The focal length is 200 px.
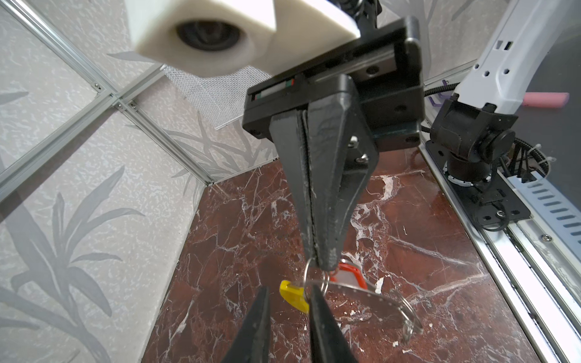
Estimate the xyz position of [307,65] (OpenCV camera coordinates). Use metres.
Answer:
(0.009, -0.057, 0.108)

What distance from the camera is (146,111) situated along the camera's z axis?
0.657 m

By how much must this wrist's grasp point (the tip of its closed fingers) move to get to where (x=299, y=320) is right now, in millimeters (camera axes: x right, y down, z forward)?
(19, 185, 273)

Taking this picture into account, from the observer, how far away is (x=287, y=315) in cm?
38.3

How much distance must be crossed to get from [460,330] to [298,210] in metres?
0.326

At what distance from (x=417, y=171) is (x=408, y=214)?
10.1cm

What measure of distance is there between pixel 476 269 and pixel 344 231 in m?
0.319

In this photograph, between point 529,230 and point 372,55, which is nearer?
point 372,55

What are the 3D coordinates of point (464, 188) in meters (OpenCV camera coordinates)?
(0.309, 0.013, 0.359)

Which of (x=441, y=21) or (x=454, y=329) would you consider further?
(x=441, y=21)

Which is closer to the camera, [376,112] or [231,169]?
[376,112]

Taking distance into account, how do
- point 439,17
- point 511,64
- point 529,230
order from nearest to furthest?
point 511,64 → point 529,230 → point 439,17

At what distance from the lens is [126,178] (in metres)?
0.592

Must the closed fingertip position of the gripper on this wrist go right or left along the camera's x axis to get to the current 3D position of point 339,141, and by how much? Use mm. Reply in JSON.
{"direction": "right", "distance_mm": 23}

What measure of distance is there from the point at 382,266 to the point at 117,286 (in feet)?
2.033

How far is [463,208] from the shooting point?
0.348m

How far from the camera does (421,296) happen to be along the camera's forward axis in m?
0.310

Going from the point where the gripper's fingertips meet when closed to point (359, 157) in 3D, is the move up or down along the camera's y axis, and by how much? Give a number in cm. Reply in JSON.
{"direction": "up", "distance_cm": 6.4}

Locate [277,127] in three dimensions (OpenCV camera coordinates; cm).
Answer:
(-0.7, -2.7, 11.2)

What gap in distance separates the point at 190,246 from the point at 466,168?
701 mm

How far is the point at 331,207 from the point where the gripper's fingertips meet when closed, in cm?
4.5

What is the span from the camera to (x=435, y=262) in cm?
32.6

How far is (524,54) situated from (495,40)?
3.6cm

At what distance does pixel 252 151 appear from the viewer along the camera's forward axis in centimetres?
76.7

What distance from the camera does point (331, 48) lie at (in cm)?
10.1

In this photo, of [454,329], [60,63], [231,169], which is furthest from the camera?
[231,169]

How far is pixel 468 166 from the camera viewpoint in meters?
0.330
